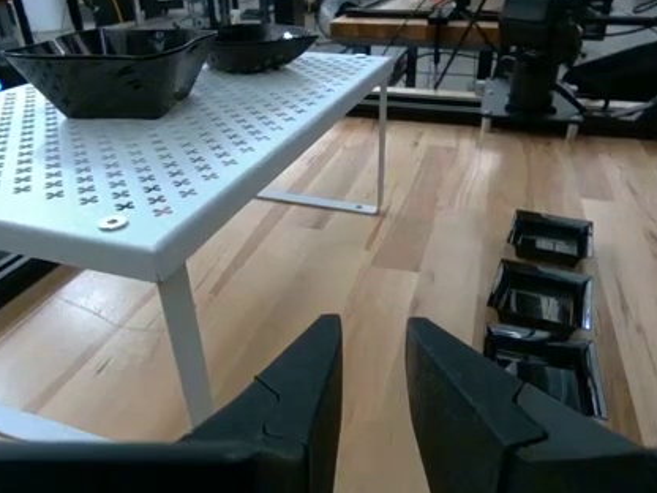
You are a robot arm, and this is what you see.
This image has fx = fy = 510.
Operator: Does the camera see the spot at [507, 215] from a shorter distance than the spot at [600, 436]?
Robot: No.
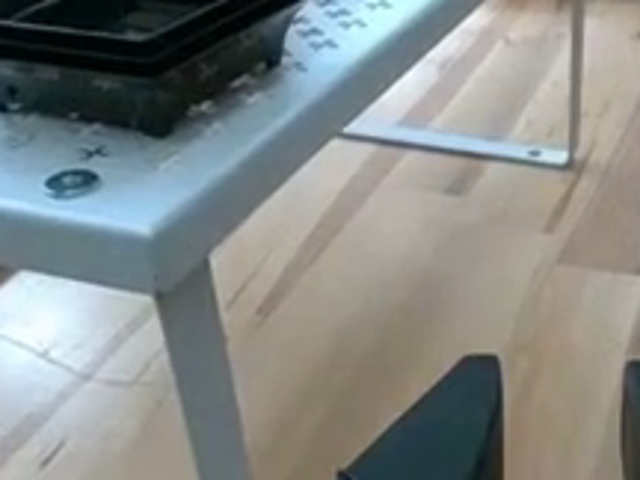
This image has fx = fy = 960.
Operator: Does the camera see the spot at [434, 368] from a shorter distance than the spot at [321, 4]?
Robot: No.
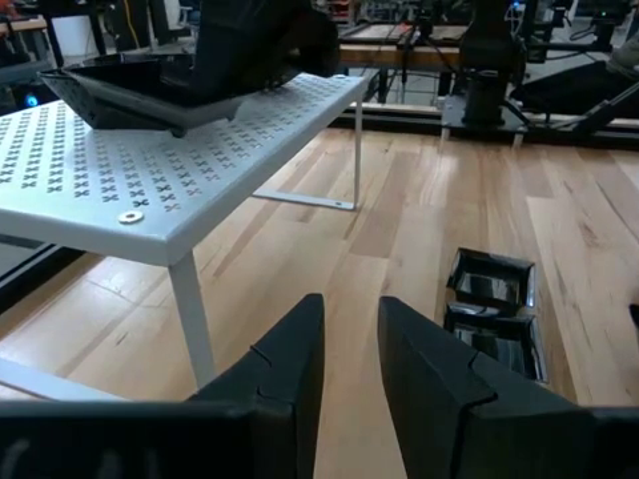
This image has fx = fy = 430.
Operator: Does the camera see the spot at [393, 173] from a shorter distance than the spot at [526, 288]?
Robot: No.
